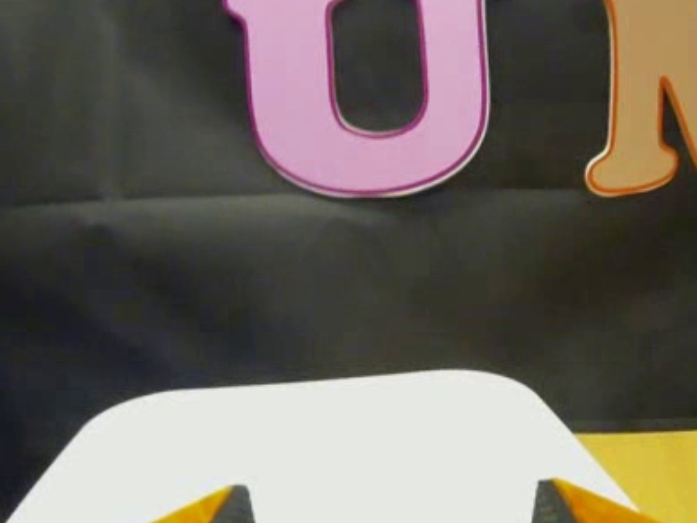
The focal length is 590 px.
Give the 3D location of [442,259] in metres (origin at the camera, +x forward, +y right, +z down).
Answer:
(0.629, 0.105, -0.002)

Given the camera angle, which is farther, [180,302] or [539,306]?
[180,302]

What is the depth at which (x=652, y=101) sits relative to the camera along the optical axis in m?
0.523

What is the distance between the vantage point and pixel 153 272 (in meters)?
0.711

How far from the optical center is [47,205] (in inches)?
28.02

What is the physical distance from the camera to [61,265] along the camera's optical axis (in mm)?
726

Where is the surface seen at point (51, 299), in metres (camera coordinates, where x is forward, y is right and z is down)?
(0.738, -0.427, 0.065)

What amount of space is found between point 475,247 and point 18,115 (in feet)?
2.129

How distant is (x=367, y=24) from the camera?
1.872 ft

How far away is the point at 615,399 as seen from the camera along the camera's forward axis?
0.636 meters

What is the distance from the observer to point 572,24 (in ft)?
1.712

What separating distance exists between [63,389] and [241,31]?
0.632 m

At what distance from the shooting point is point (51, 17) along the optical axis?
0.643m

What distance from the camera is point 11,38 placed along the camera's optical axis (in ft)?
2.159

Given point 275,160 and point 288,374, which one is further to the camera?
point 288,374

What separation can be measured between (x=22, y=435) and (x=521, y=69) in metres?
0.922

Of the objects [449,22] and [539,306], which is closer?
[449,22]

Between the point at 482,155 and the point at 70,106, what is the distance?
1.750 ft

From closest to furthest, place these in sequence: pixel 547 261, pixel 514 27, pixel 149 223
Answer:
pixel 514 27 < pixel 547 261 < pixel 149 223

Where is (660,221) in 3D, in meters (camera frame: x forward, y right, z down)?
(0.562, 0.345, -0.047)

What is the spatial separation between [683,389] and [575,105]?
0.421 meters

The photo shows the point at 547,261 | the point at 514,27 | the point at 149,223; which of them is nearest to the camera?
the point at 514,27

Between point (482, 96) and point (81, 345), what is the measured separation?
2.154 feet
